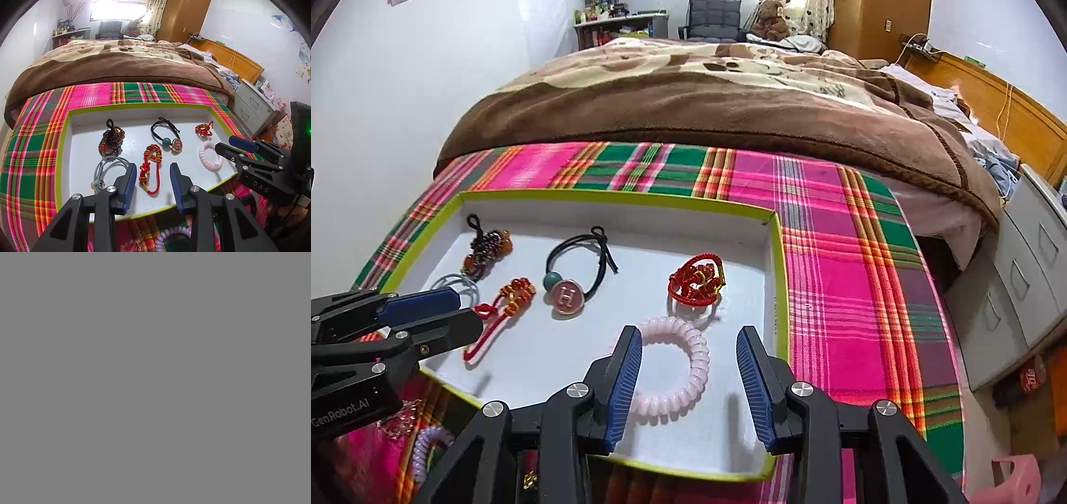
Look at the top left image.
Query: Which sits in front relative to the camera, the grey drawer cabinet at column 250, row 104 or the spot at column 208, row 60?
Result: The grey drawer cabinet at column 250, row 104.
Query: How far does the spot at column 178, row 73 lie from the point of view of this shot?
Result: 25.1 inches.
Query: What is the depth value of the spot at column 190, row 176?
Result: 6.2 inches.
Query: What is the range offset of the spot at column 230, row 54 behind the spot at column 243, row 63?
Result: 5.5 inches.
Query: How much distance separates the camera from the spot at column 120, row 35?
Result: 64.9 inches.
Query: Give me the depth of the spot at column 57, row 178.
Result: 3.4 inches.
